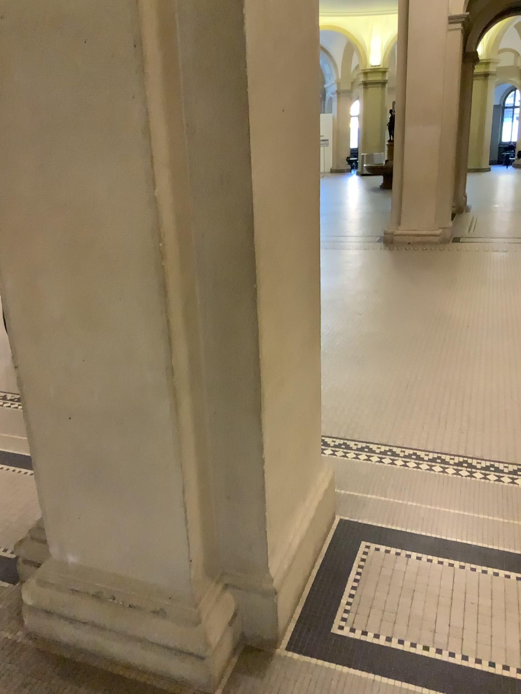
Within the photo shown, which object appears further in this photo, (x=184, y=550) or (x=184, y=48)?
(x=184, y=550)

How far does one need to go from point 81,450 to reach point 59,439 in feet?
0.26

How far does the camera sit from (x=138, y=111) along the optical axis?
1332mm

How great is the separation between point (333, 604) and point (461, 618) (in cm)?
43

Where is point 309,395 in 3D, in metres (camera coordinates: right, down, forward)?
(0.19, 0.21, 2.16)

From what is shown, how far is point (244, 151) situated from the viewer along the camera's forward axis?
1.51 metres

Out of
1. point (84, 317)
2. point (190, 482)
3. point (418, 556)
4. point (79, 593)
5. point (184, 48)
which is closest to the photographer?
point (184, 48)

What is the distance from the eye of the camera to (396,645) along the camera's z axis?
186 cm

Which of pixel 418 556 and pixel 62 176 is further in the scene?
pixel 418 556

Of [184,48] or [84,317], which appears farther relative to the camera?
[84,317]

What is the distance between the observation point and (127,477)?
1709mm

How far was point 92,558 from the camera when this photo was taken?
6.15 ft

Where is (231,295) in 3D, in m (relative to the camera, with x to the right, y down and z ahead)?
(-0.08, -0.12, 1.61)

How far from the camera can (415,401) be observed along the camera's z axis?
3.61m

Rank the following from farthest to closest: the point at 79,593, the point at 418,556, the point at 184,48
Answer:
1. the point at 418,556
2. the point at 79,593
3. the point at 184,48

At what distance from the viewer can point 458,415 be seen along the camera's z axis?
3.41 metres

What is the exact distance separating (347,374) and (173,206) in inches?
106

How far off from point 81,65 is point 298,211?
2.64ft

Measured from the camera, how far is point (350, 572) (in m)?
2.19

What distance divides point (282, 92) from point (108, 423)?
1.07 metres

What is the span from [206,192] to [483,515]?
1.86m

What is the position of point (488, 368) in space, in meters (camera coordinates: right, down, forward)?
(1.62, 0.21, 4.09)

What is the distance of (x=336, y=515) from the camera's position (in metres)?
2.54
